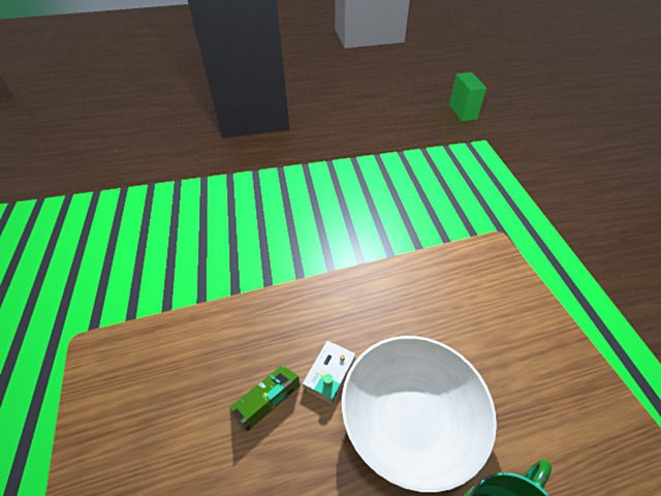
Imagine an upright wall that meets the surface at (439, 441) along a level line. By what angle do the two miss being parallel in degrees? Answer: 81°
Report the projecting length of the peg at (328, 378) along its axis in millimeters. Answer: 17 mm
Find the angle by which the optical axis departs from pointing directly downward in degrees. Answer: 41°
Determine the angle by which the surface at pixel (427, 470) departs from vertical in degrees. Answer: 45°
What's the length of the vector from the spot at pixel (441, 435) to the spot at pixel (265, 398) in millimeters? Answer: 211 mm
